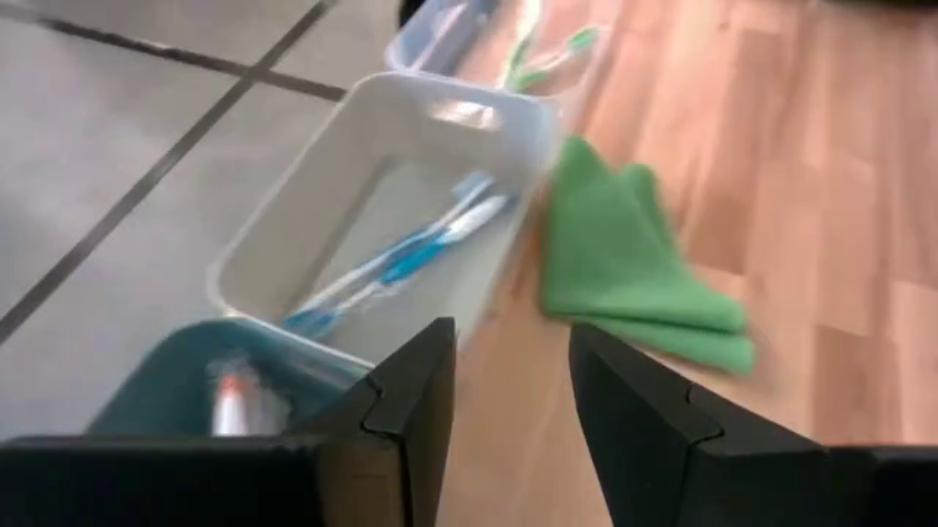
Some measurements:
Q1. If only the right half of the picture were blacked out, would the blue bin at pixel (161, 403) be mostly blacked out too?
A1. No

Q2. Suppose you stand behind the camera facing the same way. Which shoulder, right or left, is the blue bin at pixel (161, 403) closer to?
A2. Left

